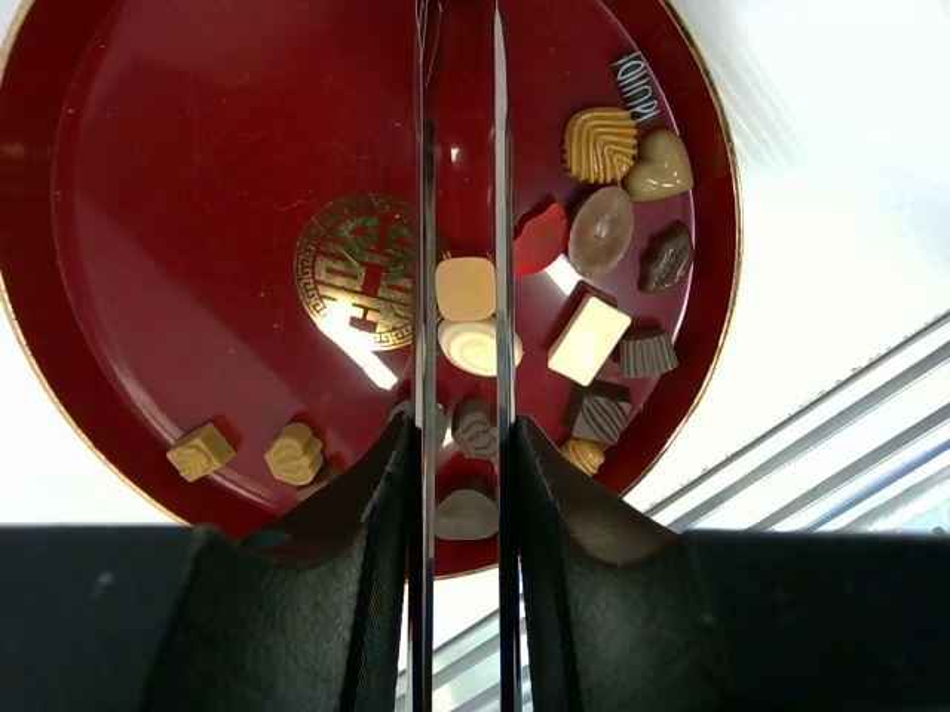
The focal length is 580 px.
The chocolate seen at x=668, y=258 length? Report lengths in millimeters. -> Somewhere around 30 mm.
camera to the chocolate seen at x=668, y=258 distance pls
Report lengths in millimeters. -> About 243 mm from the camera.
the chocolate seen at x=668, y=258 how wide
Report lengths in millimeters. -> Approximately 19 mm.
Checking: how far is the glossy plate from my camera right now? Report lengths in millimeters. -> About 241 mm.
